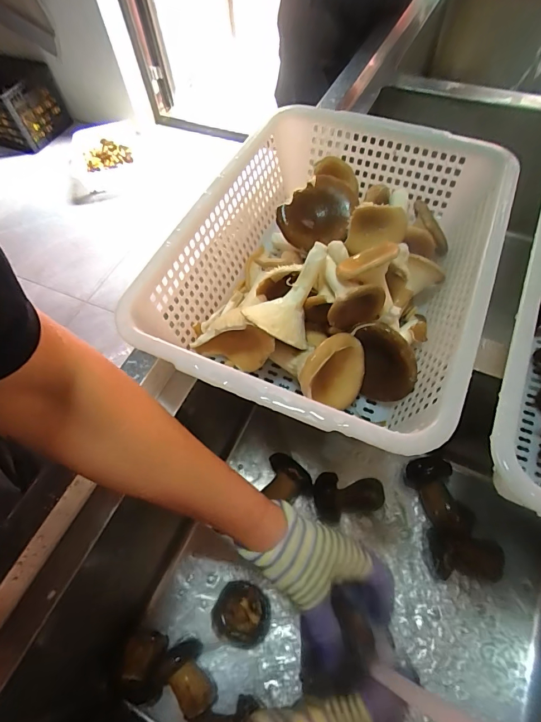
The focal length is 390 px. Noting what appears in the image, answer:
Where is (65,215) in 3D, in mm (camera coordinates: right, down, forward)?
(-959, -680, 1823)

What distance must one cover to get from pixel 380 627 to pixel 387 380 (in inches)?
8.35

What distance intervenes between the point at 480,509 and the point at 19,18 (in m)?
2.756

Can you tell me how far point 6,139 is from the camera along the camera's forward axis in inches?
81.92

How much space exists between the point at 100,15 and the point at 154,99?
1.338 ft

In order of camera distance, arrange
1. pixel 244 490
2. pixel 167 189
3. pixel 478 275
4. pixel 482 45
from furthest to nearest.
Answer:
1. pixel 167 189
2. pixel 482 45
3. pixel 478 275
4. pixel 244 490

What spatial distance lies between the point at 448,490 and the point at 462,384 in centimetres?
37.9

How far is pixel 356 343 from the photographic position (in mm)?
374

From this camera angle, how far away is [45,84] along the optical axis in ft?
6.782

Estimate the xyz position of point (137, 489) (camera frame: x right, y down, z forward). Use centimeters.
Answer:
(-10.5, 10.1, 30.7)

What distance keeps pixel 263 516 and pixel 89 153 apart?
229.2 centimetres

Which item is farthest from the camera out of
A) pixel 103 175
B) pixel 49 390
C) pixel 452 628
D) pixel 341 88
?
pixel 103 175

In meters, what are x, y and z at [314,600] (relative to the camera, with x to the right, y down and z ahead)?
(0.035, 0.190, 0.310)

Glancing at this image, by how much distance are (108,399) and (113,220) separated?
1.764 m

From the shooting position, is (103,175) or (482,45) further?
(103,175)

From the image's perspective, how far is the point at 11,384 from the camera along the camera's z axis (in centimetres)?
25.8

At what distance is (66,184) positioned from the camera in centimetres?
200.4

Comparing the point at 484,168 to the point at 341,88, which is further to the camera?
the point at 341,88

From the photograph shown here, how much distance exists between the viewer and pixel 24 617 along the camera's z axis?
33.4 cm

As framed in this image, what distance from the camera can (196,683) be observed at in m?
0.486

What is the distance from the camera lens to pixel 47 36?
1.939m

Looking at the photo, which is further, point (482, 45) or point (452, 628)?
point (482, 45)

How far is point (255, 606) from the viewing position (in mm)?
495
